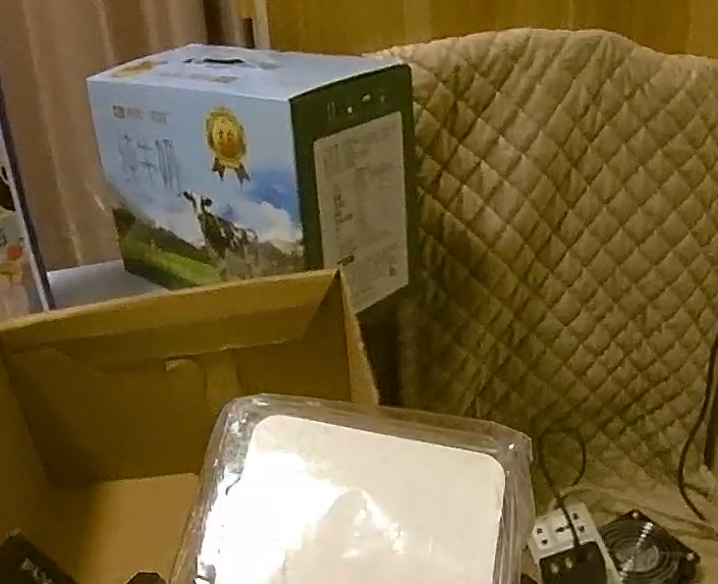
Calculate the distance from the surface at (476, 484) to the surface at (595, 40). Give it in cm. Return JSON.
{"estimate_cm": 65.6}
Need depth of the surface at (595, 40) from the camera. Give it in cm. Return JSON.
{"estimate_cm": 69.1}
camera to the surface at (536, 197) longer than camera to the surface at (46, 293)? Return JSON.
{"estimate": true}
